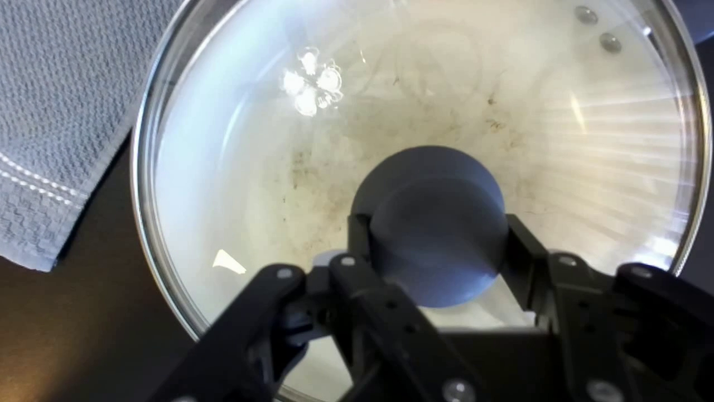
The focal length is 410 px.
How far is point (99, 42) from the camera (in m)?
0.250
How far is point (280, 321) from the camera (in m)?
0.105
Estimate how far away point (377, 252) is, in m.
0.154
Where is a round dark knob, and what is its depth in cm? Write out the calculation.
Location: (437, 232)
Edge pixels: (370, 172), (498, 273)
Span in pixels = sqrt((498 - 370)^2 + (273 - 172)^2) = 163 px
True span: about 6.3 cm
Depth = focal length * true span / span in pixels = 410 * 6.3 / 163 = 15.8 cm
